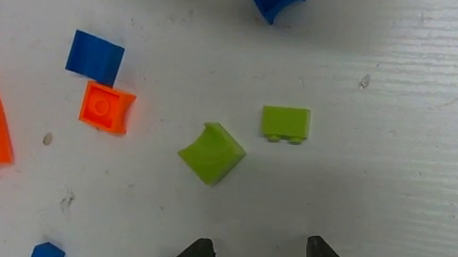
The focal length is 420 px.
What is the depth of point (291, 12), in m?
0.15
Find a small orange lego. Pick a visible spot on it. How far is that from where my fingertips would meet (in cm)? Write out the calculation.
Where the fingertips would meet: pixel (259, 246), depth ≈ 14.9 cm
Small orange lego: pixel (105, 103), depth ≈ 15.8 cm
Ahead = object depth − fingertip depth = 15.8 − 14.9 = 0.9 cm
Right of the fingertips ≈ -5.8 cm
Down from the fingertips ≈ -5.2 cm
Distance = √(ahead² + right² + down²) = √(0.9² + (-5.8)² + (-5.2)²) = 7.8 cm
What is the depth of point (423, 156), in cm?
14.4
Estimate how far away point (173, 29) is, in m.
0.16
